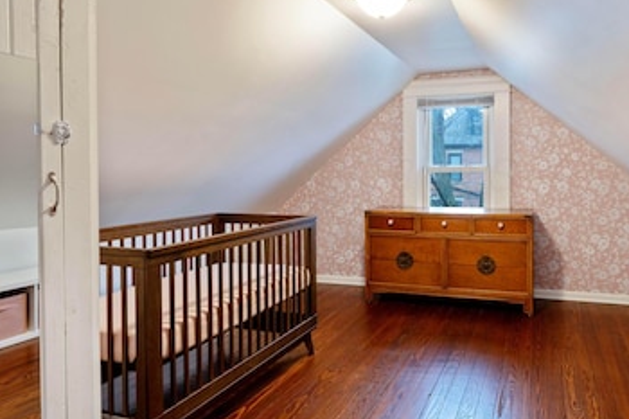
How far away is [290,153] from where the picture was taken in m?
3.98

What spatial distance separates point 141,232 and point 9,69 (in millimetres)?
1498

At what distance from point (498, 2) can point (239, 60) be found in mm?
1279

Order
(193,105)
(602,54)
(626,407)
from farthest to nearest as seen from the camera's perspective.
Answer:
(193,105) > (626,407) > (602,54)

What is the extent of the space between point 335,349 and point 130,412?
4.40ft

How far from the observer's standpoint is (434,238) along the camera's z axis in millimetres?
3869

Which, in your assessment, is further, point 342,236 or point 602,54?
point 342,236

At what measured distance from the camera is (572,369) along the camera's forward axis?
8.54 ft

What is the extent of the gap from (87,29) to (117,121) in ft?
2.66

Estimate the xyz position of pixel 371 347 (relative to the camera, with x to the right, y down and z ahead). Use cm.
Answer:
(37, 83, 313)

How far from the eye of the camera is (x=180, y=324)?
2255 millimetres

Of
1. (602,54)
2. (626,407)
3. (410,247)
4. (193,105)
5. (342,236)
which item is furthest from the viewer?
(342,236)

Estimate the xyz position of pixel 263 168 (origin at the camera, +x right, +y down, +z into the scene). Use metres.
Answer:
(-0.35, -0.32, 3.90)

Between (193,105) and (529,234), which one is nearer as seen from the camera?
(193,105)

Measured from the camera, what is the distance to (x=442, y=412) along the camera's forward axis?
7.46ft

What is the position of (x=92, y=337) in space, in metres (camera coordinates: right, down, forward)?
(-0.66, 0.39, 1.75)

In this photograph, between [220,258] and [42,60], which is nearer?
[42,60]

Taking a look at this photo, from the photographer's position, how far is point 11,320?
1.57m

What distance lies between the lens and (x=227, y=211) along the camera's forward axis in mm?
4125

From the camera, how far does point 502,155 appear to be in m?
4.03

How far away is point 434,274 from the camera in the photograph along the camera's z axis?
12.7 feet

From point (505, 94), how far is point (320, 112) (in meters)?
1.59

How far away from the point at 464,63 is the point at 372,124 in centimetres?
102
